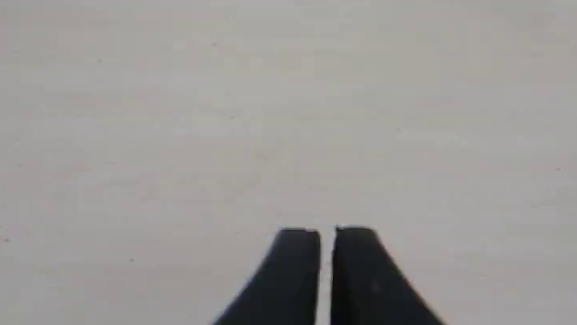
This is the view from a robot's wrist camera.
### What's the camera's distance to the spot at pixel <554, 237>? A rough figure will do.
38 centimeters

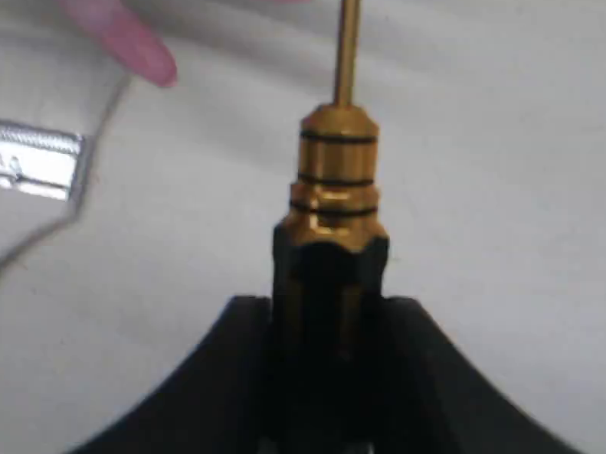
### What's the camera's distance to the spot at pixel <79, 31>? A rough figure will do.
31 centimeters

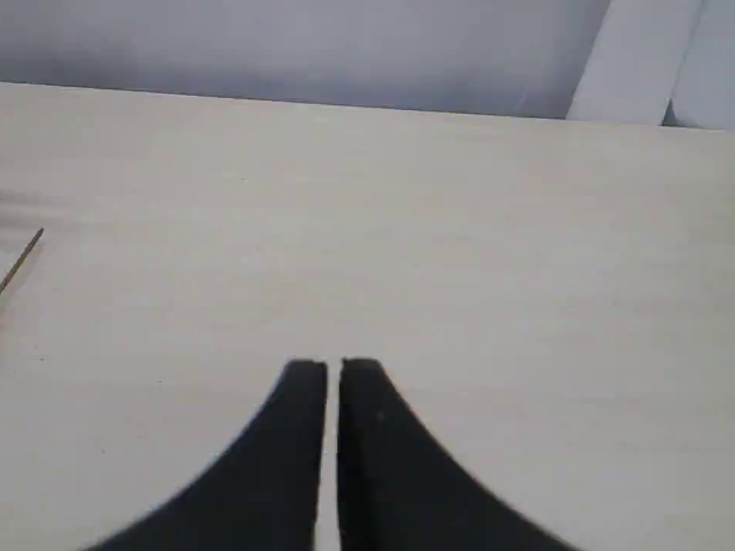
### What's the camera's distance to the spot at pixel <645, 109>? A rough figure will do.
73 centimeters

